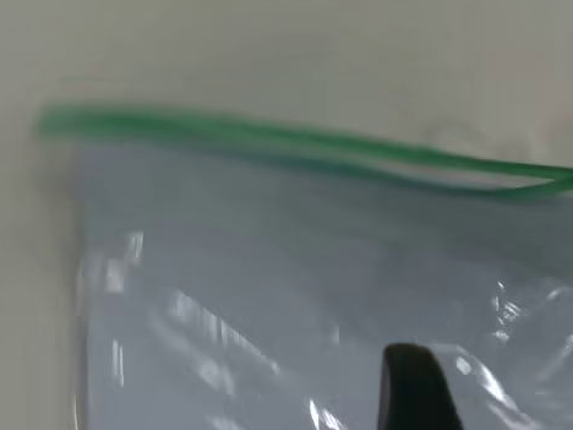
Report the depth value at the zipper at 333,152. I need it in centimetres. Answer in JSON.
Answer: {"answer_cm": 46.2}
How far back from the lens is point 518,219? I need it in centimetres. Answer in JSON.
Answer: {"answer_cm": 46.7}
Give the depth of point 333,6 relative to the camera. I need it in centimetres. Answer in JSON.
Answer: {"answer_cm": 51.3}
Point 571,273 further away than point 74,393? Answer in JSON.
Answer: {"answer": true}
